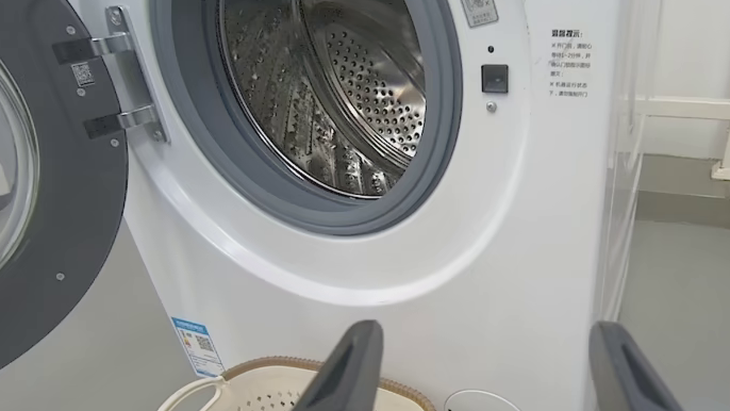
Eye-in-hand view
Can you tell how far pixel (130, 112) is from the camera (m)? 0.593 m
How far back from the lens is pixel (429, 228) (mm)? 495 mm
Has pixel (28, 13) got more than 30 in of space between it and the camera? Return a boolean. false
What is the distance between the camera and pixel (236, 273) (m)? 0.642 m
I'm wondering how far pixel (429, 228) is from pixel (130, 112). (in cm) 33.0 cm
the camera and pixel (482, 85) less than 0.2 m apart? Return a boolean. false
